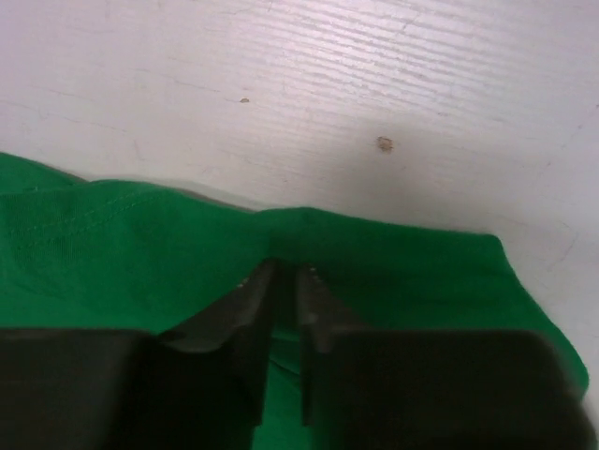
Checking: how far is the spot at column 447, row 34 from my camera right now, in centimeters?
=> 12
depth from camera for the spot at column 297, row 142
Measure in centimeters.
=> 14
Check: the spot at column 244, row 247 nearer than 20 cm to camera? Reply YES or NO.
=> YES
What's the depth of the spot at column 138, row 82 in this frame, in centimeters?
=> 15
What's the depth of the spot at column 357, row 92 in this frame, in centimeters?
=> 13
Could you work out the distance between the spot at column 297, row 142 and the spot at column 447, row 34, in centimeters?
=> 6
